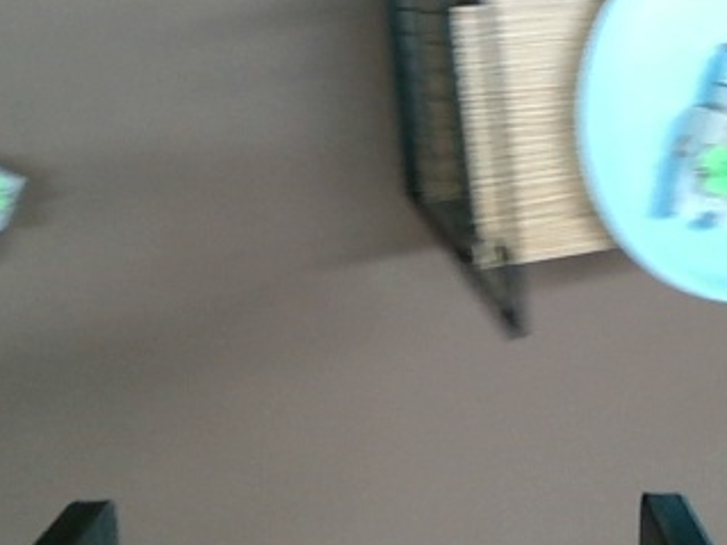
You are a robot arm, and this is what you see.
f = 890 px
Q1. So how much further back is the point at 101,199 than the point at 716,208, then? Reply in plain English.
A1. The point at 101,199 is more remote from the camera than the point at 716,208 by 15.4 centimeters.

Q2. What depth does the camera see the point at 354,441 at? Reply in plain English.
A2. The point at 354,441 appears at a camera distance of 60.3 centimeters.

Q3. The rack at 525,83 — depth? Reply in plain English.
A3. The depth of the rack at 525,83 is 37.2 centimeters.

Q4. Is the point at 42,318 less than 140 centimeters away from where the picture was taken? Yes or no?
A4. yes

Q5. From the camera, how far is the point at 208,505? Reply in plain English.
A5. The distance from the camera to the point at 208,505 is 60.5 centimeters.

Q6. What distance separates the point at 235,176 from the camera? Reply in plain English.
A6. From where the picture was taken, the point at 235,176 is about 54.1 centimeters away.

